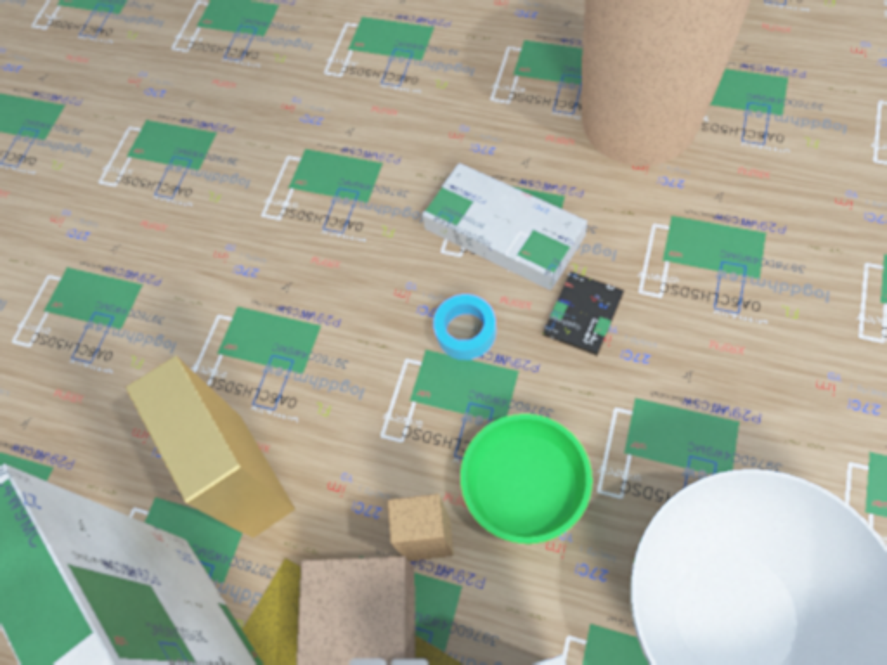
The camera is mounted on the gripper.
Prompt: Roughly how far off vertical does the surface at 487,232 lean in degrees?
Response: 89 deg

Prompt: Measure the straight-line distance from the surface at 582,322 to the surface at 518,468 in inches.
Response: 5.0 inches

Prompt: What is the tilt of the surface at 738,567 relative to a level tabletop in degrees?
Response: 0 deg

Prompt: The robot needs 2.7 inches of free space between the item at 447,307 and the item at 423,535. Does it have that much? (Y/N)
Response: Y

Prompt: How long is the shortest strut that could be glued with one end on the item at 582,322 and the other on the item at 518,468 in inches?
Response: 2.8 inches

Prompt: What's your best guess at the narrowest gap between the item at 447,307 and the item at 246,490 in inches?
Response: 6.3 inches

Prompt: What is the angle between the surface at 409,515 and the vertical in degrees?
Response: 90 deg

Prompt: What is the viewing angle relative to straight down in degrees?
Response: 25 deg

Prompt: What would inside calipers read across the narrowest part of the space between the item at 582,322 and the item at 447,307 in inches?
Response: 1.4 inches

